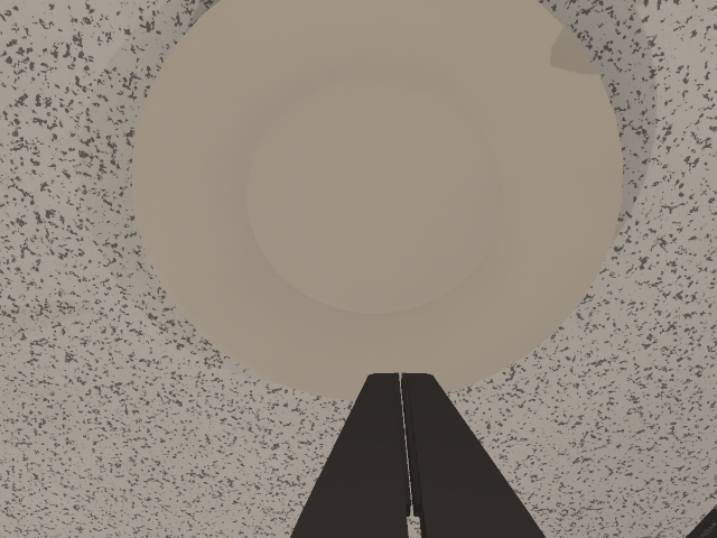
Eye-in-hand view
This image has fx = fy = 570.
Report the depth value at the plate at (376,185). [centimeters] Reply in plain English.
It's about 18.1 cm away.
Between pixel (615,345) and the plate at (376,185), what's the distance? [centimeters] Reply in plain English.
Approximately 11.2 cm.
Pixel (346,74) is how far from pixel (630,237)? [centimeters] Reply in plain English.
~10.9 cm
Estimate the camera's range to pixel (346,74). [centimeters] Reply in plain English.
About 16.3 cm.
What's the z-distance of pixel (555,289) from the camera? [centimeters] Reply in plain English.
The depth is 18.8 cm.
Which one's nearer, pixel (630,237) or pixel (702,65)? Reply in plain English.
Going with pixel (702,65).
